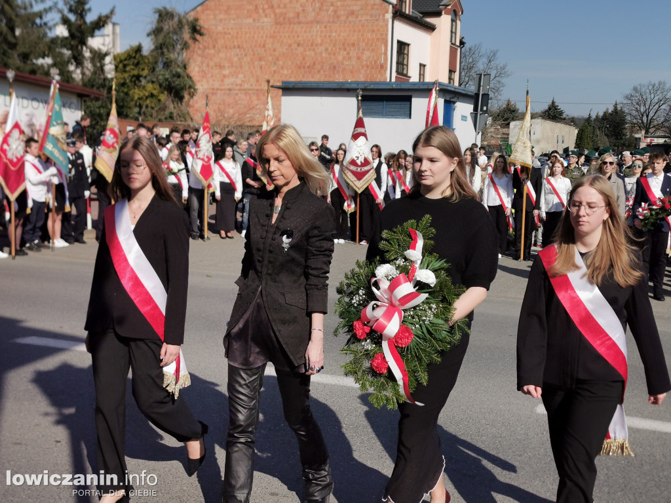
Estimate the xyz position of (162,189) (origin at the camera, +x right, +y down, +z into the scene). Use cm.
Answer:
(-90, -32, 365)

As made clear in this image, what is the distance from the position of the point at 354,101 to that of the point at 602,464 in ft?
85.7

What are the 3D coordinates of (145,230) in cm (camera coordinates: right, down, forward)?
(-95, -11, 354)

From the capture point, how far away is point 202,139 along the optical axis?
1441cm

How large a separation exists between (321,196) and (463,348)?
1.15 meters

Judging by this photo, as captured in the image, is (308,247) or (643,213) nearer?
(308,247)

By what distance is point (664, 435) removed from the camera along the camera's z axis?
479cm

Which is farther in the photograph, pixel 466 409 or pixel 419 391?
pixel 466 409

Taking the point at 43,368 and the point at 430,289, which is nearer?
the point at 430,289

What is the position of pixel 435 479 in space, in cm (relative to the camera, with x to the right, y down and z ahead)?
(46, 106, 327)

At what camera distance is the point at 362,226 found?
1496cm

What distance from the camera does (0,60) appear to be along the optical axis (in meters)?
36.4

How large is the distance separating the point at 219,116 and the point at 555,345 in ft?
128

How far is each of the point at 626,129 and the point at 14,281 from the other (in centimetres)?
6582

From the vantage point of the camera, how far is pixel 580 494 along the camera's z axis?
9.86 feet

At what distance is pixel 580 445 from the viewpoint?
3.04m

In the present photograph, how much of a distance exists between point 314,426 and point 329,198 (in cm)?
1149

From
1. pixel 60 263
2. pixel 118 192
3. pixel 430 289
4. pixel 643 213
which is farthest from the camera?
pixel 60 263

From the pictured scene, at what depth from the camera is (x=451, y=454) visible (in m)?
4.39

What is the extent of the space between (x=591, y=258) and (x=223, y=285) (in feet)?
24.0

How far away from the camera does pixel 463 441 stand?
4.59 meters

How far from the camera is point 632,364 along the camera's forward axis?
6570mm

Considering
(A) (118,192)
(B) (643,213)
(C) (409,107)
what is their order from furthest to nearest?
(C) (409,107) > (B) (643,213) > (A) (118,192)
